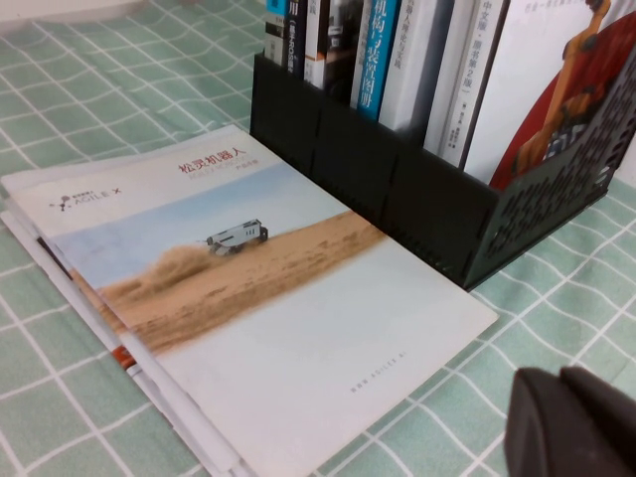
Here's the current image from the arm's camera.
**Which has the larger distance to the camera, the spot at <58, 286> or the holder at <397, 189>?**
holder at <397, 189>

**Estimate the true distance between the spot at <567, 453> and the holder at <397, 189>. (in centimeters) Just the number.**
40.4

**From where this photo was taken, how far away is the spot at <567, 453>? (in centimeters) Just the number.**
8.2

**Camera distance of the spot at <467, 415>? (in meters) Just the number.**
0.378

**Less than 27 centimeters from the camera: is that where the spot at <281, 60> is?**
no

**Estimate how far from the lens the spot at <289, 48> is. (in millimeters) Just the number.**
512

